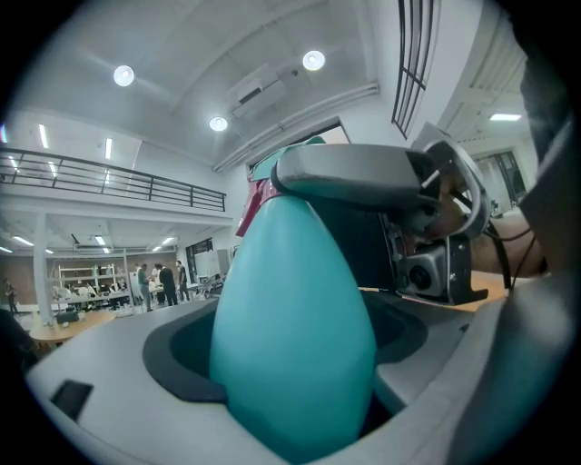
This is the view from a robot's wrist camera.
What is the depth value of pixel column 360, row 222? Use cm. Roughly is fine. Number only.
10

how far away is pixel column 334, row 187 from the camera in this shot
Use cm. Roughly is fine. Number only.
6

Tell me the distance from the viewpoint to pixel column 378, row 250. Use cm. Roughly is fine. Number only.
10

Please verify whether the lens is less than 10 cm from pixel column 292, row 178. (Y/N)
Y

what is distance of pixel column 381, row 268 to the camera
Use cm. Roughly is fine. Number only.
10

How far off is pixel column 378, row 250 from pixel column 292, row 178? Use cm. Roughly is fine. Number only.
9

